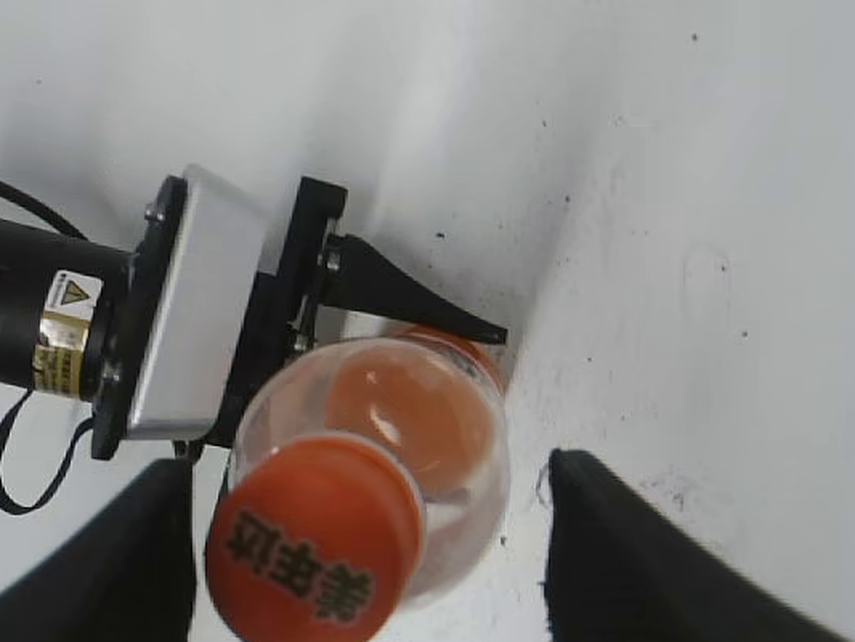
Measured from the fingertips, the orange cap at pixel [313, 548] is 1 centimetre away.
